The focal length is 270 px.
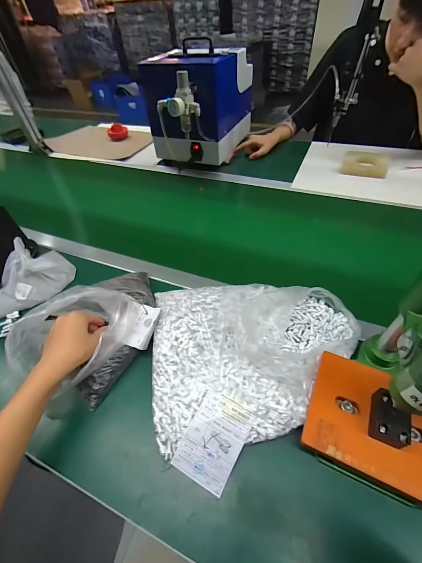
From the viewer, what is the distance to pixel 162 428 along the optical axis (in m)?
0.37

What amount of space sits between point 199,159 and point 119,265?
43.0 cm

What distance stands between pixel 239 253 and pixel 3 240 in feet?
3.07

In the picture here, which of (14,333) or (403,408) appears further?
(14,333)

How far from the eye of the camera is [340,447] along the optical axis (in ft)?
1.03

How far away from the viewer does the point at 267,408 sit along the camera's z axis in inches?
14.44

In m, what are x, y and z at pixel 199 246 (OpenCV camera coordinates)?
(-0.055, -0.168, 1.289)

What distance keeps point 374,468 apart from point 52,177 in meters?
1.47

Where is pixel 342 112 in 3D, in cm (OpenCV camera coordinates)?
(36.4, -47.0, 73.7)

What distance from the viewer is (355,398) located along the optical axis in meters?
0.35

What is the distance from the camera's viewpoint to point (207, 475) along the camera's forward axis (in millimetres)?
340

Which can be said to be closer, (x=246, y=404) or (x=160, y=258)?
(x=246, y=404)

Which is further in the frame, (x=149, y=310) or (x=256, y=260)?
(x=256, y=260)

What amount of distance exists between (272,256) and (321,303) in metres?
0.77

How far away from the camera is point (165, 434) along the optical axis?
369 millimetres

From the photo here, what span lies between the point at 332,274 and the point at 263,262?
30.7cm

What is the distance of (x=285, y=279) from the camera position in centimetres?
122.8

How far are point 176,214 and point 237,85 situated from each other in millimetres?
537

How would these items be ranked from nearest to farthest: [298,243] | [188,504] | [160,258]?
[188,504], [298,243], [160,258]

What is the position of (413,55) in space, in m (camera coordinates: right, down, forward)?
(0.532, -0.594, 0.697)

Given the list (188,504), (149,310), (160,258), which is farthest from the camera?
(160,258)

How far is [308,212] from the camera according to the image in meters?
1.10

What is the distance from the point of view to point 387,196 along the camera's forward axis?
75.4 cm
